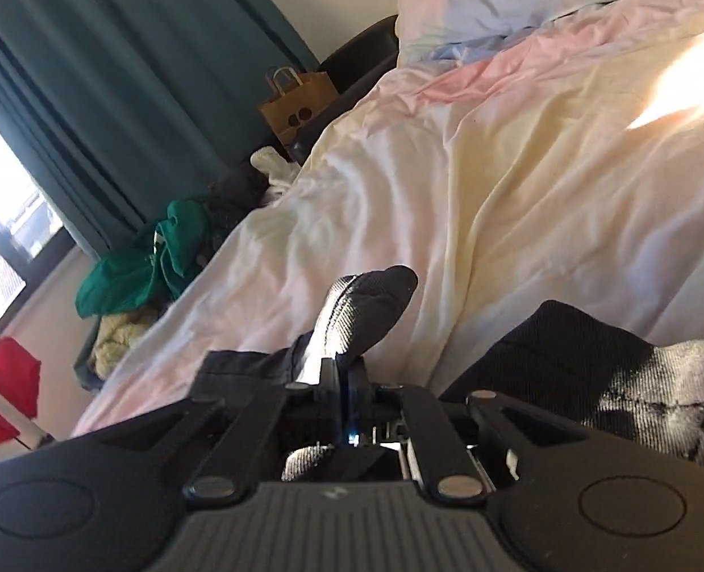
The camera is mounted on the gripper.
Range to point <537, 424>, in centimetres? 7.5 centimetres
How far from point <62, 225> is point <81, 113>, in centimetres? 44.6 centimetres
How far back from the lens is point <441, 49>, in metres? 0.664 metres
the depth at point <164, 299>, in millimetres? 1226 millimetres
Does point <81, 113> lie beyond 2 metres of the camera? nope
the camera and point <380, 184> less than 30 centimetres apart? nope
